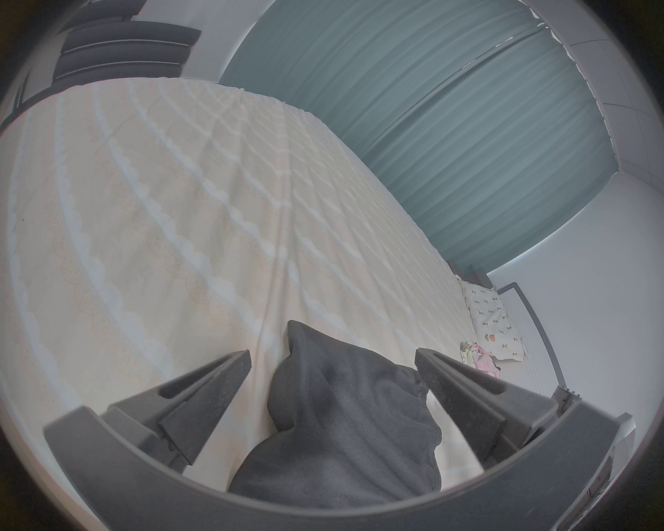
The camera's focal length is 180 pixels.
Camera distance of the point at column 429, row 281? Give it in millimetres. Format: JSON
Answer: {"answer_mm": 628}
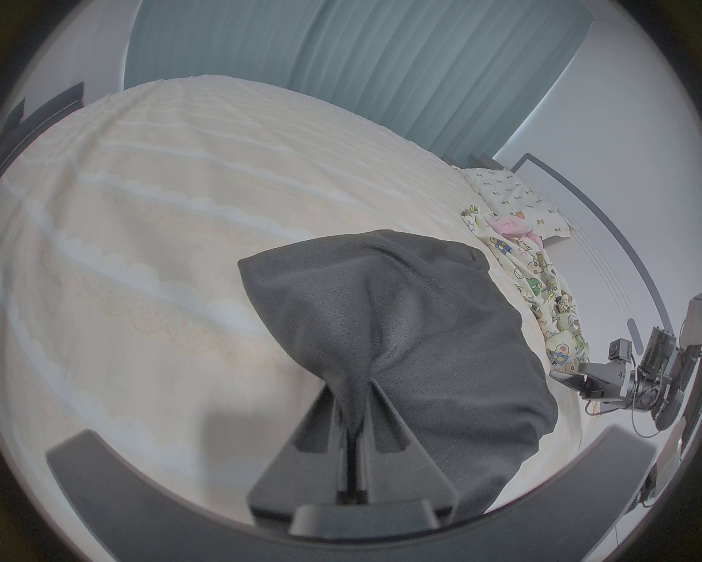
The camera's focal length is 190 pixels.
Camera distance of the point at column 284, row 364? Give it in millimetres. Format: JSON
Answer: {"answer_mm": 90}
